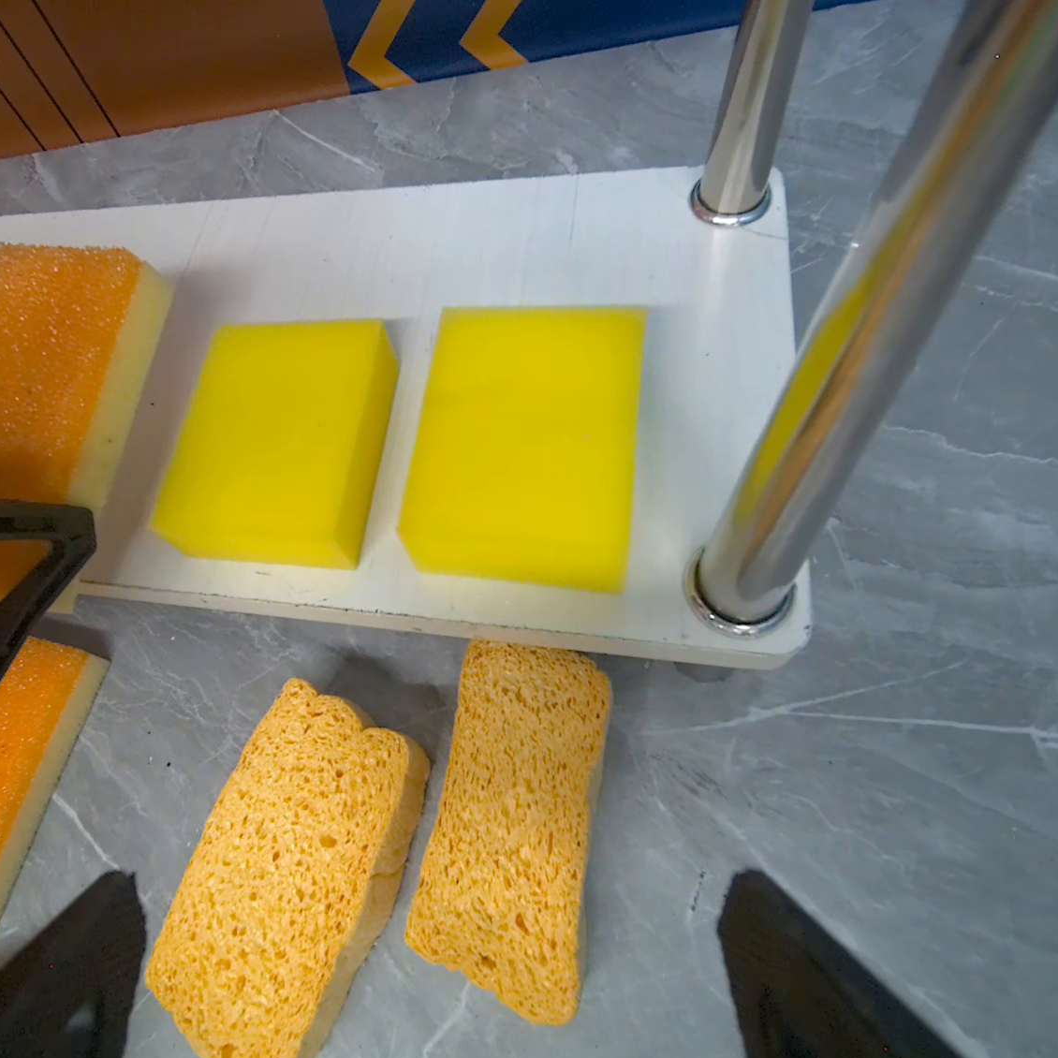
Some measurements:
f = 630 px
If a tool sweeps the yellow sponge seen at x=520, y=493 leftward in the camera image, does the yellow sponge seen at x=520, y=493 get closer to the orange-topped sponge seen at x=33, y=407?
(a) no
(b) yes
b

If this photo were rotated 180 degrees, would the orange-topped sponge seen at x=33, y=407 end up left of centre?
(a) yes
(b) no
b

